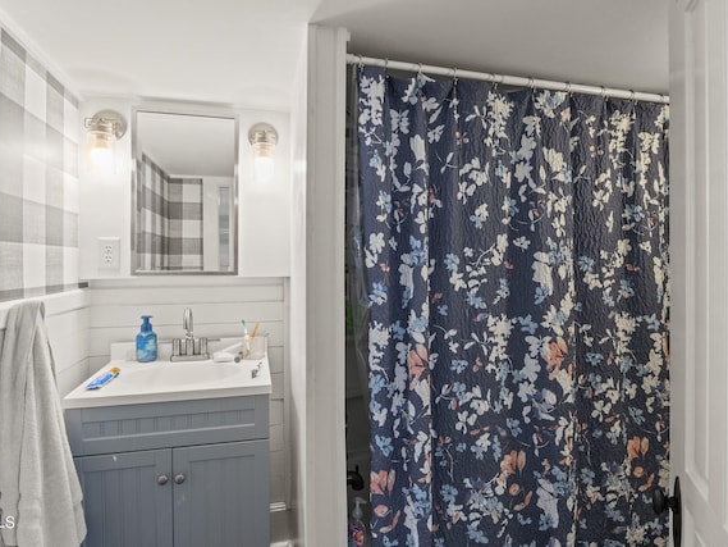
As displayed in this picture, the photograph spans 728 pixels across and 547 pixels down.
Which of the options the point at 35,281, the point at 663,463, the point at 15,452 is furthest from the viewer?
the point at 663,463

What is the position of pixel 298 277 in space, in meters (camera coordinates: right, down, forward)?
(-0.27, 0.02, 1.68)

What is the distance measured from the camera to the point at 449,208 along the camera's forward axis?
161 centimetres

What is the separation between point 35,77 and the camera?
1.57 metres

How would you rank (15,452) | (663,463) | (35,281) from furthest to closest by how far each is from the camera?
(663,463) > (35,281) > (15,452)

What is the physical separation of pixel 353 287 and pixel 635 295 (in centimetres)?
131

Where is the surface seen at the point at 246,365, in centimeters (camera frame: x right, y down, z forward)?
(-60, 47, 205)

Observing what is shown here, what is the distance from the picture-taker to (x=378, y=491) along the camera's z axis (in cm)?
147

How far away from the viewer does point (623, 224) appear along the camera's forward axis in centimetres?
188

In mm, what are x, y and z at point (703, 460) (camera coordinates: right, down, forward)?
(731, 403, 889)

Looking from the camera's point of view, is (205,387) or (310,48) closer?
(310,48)

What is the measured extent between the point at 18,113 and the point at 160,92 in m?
0.69

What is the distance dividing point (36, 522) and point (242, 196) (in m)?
1.58

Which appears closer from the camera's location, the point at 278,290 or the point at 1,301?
the point at 1,301

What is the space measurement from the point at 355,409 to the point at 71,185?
5.58 feet

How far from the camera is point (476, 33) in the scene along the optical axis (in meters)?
1.52

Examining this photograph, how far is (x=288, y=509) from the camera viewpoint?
227cm

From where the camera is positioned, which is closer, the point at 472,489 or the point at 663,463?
the point at 472,489

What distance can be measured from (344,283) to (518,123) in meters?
1.00

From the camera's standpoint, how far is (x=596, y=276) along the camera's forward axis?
182 cm

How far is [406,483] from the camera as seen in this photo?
1.52 meters

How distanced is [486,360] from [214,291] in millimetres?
1458

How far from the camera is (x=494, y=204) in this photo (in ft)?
5.45
